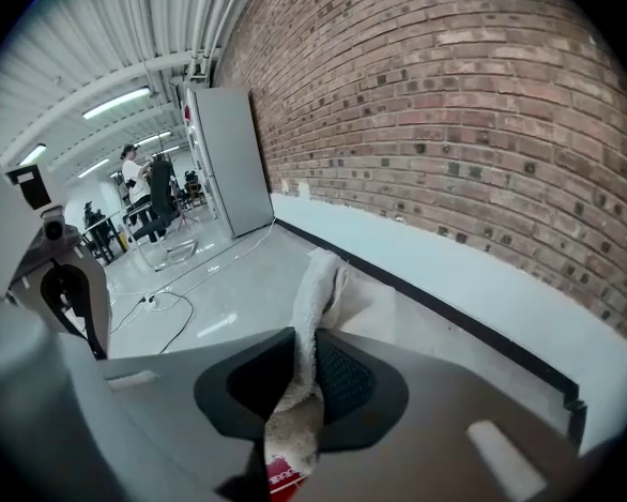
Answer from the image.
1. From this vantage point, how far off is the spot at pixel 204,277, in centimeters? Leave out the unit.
109.7
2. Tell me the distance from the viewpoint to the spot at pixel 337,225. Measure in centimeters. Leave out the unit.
104.0
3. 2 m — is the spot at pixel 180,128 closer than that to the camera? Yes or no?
No
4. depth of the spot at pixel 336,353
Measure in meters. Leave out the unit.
0.079
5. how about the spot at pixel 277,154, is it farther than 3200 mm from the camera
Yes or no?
No
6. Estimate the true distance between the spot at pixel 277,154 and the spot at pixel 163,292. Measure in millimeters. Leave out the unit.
1515
